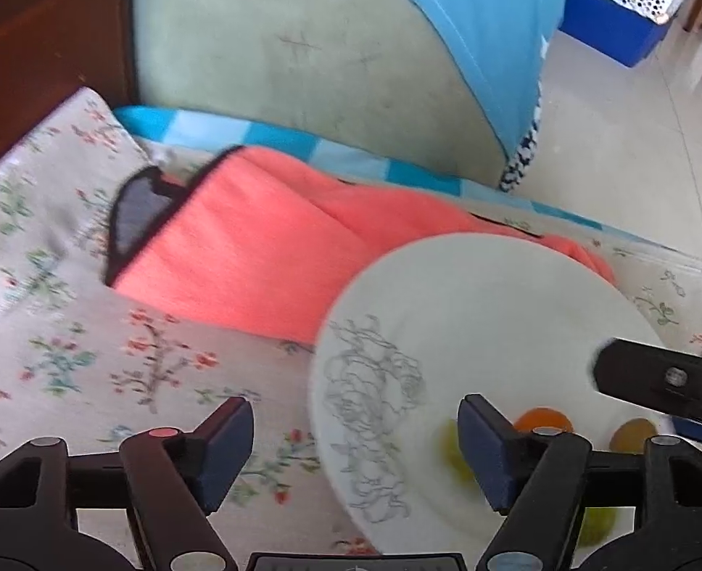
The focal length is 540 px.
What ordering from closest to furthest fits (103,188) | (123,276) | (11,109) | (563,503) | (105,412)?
1. (563,503)
2. (105,412)
3. (123,276)
4. (11,109)
5. (103,188)

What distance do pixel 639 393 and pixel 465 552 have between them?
0.314 feet

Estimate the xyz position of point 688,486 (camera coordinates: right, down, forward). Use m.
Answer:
(0.059, 0.036, 0.077)

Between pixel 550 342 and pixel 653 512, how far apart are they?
0.729ft

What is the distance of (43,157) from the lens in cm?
29.6

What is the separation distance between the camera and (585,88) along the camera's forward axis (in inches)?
50.61

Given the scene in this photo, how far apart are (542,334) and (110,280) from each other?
228mm

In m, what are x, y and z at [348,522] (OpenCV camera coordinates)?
(-0.001, 0.099, 0.212)

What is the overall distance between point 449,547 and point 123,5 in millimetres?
413

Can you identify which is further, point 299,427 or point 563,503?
point 299,427

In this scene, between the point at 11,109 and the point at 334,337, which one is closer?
the point at 334,337

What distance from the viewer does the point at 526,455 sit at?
98 mm

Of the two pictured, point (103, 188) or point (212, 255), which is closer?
point (212, 255)

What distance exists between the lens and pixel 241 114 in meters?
0.41

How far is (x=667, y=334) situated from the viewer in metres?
0.31

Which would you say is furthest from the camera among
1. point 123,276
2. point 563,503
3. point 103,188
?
point 103,188

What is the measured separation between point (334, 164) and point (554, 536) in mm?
342

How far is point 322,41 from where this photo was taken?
13.80 inches

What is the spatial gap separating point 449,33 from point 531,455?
292 mm

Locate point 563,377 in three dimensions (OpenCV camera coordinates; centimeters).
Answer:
(11.2, 4.9, 26.7)

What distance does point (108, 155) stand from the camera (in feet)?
1.10

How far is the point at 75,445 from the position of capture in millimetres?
214

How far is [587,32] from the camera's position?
1.47m
